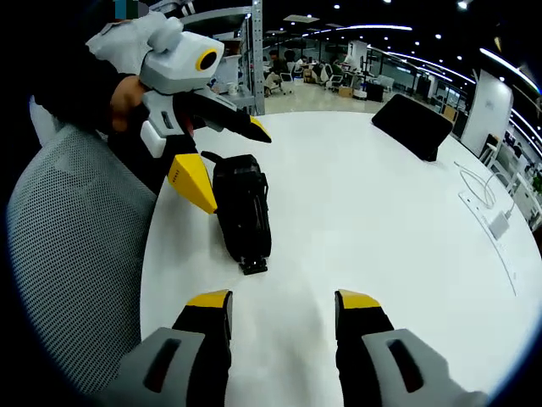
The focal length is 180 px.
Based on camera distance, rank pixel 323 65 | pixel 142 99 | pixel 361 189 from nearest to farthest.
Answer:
pixel 142 99 → pixel 361 189 → pixel 323 65

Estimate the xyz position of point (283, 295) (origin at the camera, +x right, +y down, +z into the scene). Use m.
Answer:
(0.005, 0.082, 0.155)

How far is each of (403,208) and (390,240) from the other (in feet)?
0.24

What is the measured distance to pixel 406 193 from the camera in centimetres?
24.5

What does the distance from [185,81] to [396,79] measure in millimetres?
6166

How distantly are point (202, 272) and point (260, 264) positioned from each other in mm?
64

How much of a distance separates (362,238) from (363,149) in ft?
0.76

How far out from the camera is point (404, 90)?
351.8cm

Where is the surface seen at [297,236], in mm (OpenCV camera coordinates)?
(22, 32, 200)

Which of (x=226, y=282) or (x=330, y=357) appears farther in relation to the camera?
(x=226, y=282)

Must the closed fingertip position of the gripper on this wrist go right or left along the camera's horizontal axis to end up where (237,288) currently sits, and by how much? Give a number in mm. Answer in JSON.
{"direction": "left", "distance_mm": 43}

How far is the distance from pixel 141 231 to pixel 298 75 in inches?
217.52

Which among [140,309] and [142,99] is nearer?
[142,99]

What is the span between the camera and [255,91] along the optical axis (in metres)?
0.81

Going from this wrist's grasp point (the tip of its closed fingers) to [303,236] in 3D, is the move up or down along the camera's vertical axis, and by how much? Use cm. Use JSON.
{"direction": "up", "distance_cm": 2.9}

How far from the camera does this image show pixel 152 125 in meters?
0.10

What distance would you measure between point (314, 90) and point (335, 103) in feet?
4.02

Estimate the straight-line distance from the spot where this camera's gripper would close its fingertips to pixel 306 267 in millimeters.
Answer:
55

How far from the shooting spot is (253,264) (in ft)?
0.55

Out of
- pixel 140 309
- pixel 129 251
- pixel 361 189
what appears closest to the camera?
pixel 140 309

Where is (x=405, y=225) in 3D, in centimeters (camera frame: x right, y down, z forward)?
(17.6, 2.4, 20.3)

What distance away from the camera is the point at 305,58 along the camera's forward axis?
12.432 ft

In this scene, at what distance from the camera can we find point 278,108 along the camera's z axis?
9.035 ft

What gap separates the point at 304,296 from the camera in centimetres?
15.3

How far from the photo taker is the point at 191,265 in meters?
0.17

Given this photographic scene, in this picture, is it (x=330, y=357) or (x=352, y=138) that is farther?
(x=352, y=138)

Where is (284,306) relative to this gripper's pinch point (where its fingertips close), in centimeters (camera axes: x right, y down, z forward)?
(0.3, 2.8, 2.2)
